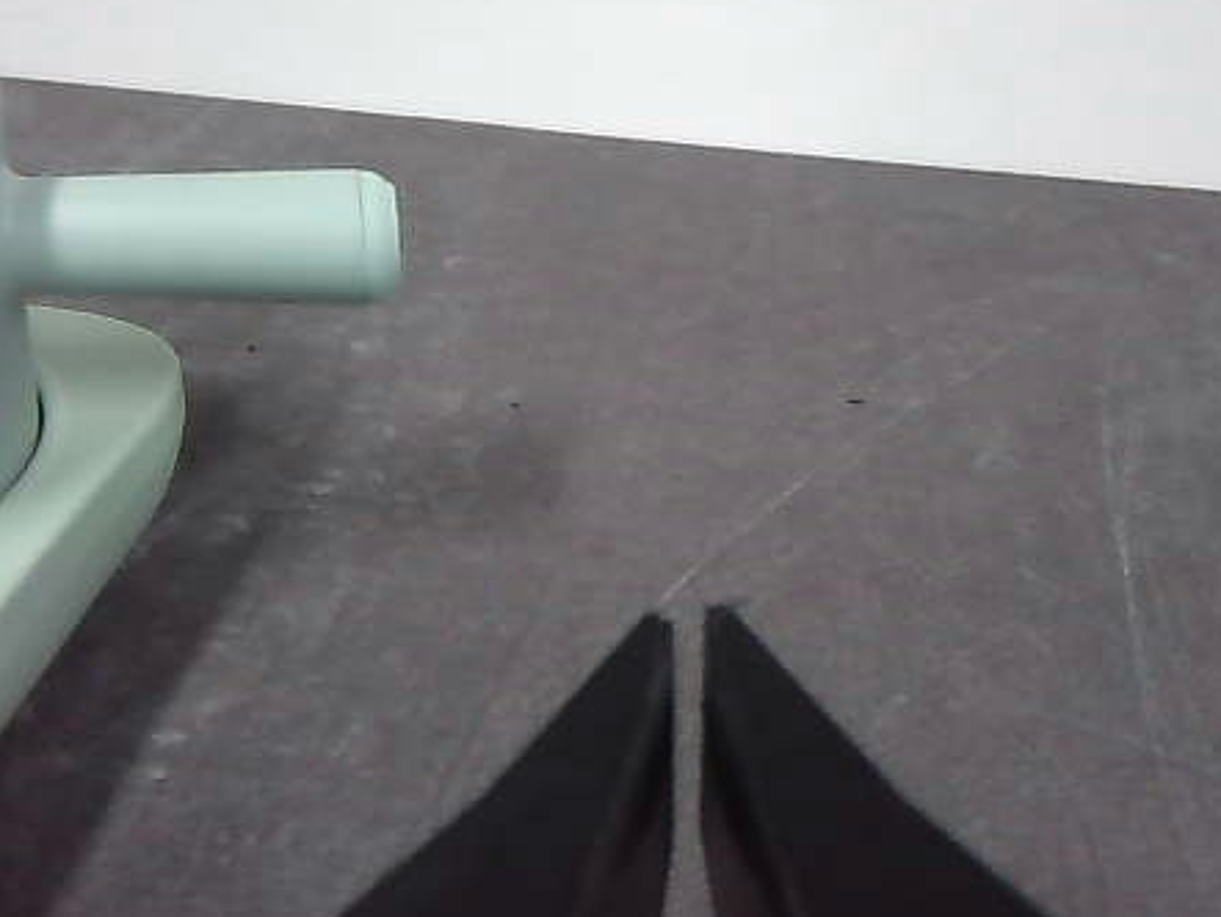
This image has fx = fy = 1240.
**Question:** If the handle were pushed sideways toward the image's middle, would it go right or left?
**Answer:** Right.

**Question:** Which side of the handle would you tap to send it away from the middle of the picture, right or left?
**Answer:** Right.

